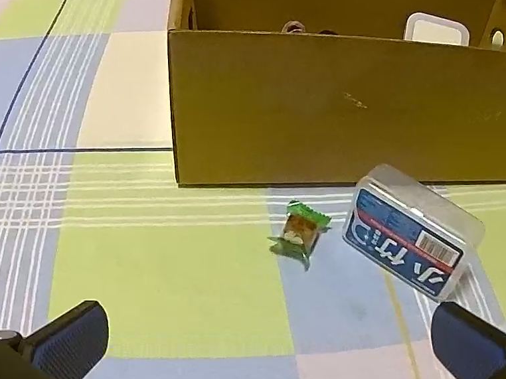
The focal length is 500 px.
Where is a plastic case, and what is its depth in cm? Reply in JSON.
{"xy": [410, 229], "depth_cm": 29.4}
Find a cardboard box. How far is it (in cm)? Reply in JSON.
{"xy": [267, 107], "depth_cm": 30.9}
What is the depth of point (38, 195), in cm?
34.0
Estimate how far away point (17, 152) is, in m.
0.37
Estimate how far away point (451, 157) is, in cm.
36.0
